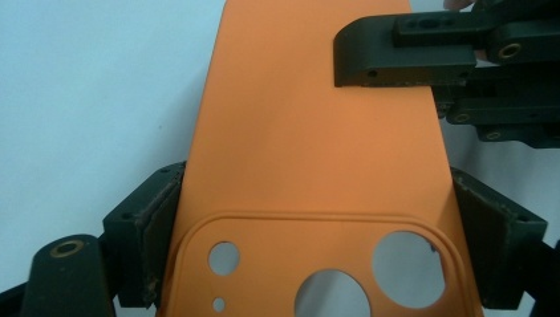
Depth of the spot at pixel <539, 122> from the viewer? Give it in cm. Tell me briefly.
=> The spot at pixel <539, 122> has a depth from the camera of 10.9 cm.
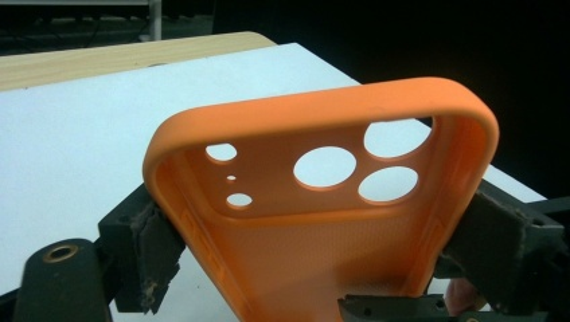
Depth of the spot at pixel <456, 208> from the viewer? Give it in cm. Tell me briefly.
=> The spot at pixel <456, 208> has a depth from the camera of 7.5 cm.
